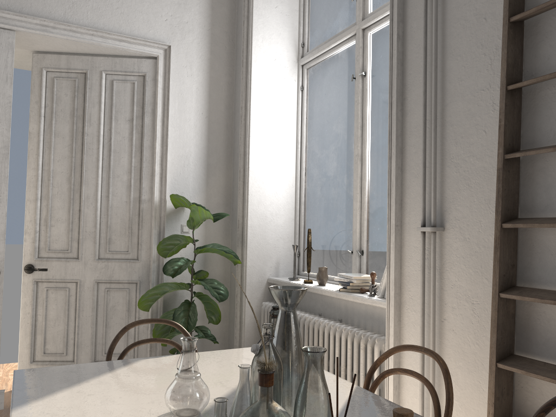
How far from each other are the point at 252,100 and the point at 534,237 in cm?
283

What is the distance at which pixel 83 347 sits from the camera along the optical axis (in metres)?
3.99

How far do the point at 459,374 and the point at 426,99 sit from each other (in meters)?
1.24

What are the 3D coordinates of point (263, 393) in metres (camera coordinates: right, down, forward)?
(-0.03, 0.40, 1.05)

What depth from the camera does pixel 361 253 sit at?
11.4 feet

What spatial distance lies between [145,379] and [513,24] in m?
1.90

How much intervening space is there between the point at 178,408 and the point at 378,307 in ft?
5.99

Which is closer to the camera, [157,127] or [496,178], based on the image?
[496,178]

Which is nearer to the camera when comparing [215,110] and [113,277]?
[113,277]

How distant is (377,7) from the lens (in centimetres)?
346

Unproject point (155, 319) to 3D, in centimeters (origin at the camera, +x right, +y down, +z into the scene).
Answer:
(-56, 49, 221)

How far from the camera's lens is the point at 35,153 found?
13.2 ft

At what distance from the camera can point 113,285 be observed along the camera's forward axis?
4.05m

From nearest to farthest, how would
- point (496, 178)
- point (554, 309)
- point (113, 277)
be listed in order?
point (554, 309) < point (496, 178) < point (113, 277)

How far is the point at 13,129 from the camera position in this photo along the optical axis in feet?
128

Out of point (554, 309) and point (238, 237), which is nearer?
point (554, 309)

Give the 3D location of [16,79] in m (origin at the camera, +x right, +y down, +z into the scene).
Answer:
(-20.61, -10.54, 37.97)

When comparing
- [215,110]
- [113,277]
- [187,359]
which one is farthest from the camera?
[215,110]

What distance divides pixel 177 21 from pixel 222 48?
454 millimetres

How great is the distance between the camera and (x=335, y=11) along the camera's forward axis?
3944 millimetres

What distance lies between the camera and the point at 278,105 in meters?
4.26

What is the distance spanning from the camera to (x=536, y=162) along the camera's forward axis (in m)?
1.78

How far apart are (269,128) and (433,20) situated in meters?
2.14
